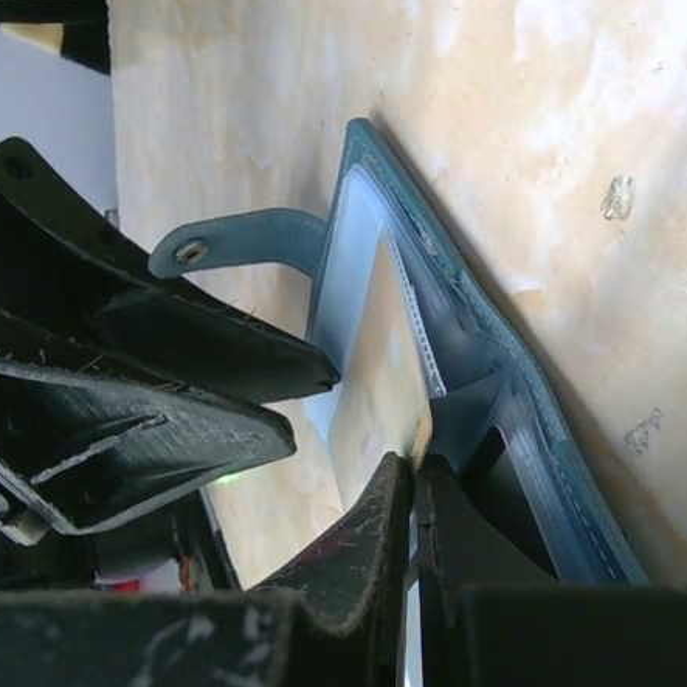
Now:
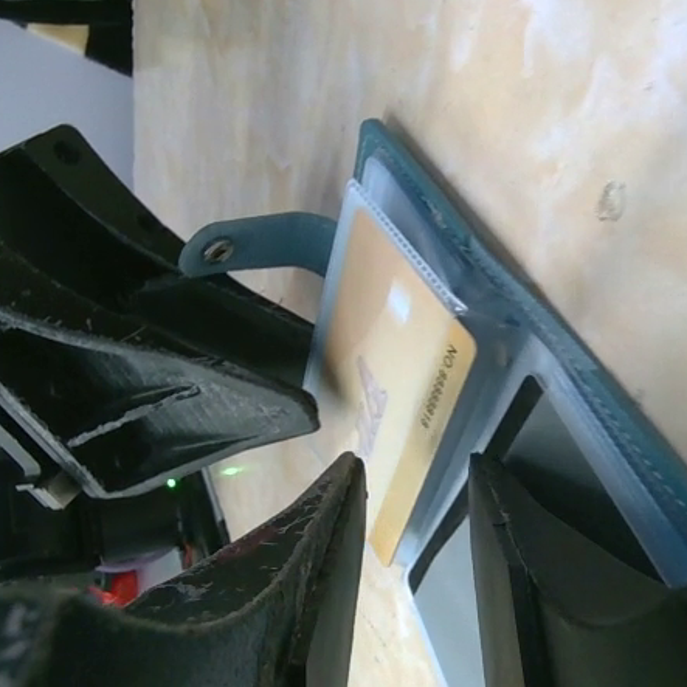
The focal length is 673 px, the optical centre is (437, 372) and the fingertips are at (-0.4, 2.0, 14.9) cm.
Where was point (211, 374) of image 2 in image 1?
[177, 401]
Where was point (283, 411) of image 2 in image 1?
[256, 436]
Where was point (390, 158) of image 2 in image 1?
[377, 165]
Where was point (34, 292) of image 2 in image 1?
out of view
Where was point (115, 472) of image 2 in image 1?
[84, 506]
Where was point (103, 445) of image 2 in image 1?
[69, 480]
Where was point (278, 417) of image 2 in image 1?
[251, 443]
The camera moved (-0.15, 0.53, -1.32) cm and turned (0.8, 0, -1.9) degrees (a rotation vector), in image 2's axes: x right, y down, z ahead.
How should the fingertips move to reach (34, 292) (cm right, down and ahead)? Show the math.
In image 1: out of view, so can't triangulate
Depth ≈ 18.2 cm
Right of the camera = (x - centre x) · depth / focal length = (34 - 437) · 18.2 / 673 = -10.9 cm
Down from the camera = (y - centre y) · depth / focal length = (292 - 372) · 18.2 / 673 = -2.2 cm
From the fingertips = (right, down, depth) - fingertips = (-10.9, -2.2, 18.2) - (-0.4, 2.0, 14.9) = (-10.5, -4.2, 3.3) cm
Would the fingertips close on that exact spot? no
